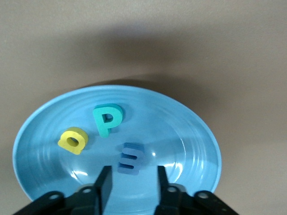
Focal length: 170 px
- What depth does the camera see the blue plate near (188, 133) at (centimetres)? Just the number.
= 17
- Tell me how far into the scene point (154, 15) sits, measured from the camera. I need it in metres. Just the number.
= 0.13
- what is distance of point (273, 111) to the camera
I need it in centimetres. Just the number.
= 17
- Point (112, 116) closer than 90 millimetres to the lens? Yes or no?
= no
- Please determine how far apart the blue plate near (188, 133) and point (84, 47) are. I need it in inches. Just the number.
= 5
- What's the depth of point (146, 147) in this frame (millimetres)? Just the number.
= 180
